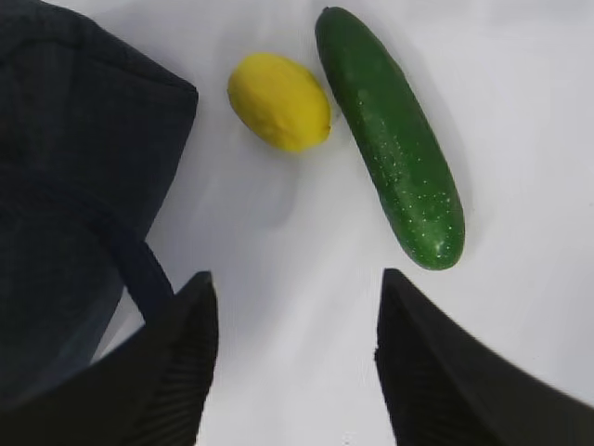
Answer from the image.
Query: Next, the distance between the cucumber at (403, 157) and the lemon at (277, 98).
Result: 8.7 cm.
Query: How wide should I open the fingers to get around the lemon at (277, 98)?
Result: 7.2 cm.
